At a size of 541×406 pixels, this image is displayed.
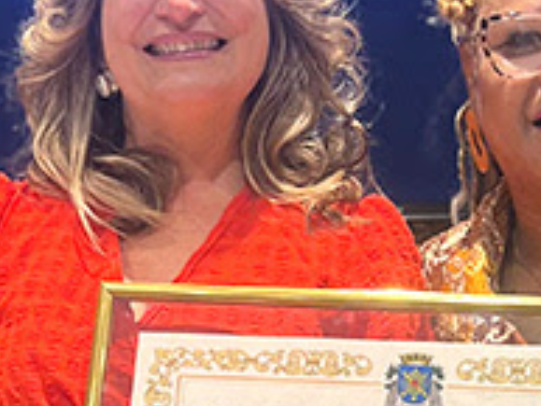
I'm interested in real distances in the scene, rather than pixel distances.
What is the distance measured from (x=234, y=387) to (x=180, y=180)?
1.14 ft

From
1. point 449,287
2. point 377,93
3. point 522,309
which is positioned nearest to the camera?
point 522,309

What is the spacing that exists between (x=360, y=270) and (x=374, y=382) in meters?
0.25

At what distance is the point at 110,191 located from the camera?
57.9 inches

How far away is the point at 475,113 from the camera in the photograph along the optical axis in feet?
4.68

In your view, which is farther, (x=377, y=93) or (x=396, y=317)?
(x=377, y=93)

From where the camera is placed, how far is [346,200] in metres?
1.49

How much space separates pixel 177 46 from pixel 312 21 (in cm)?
15

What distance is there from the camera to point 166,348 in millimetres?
1227

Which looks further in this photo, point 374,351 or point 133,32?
point 133,32

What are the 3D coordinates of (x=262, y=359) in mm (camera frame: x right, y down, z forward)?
(-6, 128, 1212)

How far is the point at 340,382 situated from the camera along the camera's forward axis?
119cm

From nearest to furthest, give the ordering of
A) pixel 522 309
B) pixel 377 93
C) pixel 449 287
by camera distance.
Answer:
pixel 522 309 → pixel 449 287 → pixel 377 93

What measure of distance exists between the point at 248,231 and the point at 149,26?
0.22m

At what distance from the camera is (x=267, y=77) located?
1.49 m

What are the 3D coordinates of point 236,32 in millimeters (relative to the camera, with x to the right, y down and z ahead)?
(-32, -165, 1443)

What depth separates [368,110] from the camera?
3021 millimetres

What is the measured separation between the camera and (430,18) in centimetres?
303

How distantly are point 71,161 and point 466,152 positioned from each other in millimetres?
396

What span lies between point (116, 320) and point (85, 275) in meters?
0.18

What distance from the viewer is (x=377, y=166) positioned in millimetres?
3028

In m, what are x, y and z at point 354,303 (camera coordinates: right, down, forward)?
(0.07, 0.08, 1.20)

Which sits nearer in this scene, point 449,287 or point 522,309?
point 522,309
